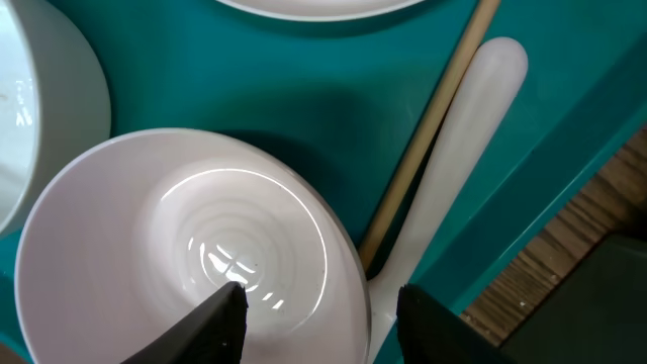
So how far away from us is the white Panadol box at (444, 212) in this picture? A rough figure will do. I can't spot any white Panadol box.
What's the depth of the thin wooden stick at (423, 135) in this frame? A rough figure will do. 5 inches from the camera.
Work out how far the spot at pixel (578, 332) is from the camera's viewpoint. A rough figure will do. About 5 inches from the camera.
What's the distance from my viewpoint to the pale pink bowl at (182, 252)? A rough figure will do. Its depth is about 6 inches.
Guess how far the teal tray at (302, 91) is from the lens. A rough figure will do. Roughly 5 inches from the viewpoint.
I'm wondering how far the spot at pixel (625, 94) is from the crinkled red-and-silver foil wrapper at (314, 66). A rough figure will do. I can't answer that: there isn't a crinkled red-and-silver foil wrapper in the photo.
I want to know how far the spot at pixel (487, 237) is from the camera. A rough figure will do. Roughly 5 inches.
